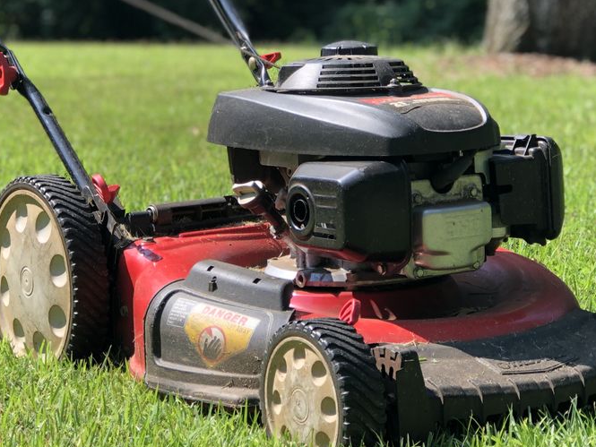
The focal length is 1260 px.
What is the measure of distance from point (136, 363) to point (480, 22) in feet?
46.1

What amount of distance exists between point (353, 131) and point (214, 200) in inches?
31.8

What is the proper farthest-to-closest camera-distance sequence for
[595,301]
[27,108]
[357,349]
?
1. [27,108]
2. [595,301]
3. [357,349]

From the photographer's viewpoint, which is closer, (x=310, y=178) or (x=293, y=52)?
(x=310, y=178)

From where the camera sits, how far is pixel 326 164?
2495 mm

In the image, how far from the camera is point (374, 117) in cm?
247

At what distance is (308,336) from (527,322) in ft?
1.90

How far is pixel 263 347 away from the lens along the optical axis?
2500 mm

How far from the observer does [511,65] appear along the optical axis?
9.95 m

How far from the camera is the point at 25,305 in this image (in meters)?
3.05

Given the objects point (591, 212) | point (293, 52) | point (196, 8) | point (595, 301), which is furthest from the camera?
point (196, 8)

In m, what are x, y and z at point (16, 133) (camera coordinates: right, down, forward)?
(-1.53, -0.49, 6.80)

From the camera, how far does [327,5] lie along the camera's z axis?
20.0m

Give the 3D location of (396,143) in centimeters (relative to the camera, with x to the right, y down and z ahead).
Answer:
(19, -15, 243)

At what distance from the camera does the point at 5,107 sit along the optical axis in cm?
813

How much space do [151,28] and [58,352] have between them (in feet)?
56.2

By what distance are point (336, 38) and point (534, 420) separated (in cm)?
1586

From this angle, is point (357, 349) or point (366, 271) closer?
point (357, 349)

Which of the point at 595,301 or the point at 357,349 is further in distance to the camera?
the point at 595,301

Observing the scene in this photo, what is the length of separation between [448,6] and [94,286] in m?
14.1

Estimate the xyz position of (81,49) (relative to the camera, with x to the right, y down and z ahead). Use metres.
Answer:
(-2.64, -2.12, 15.24)

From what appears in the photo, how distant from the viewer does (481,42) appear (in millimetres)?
15263

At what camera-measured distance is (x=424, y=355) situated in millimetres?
2454
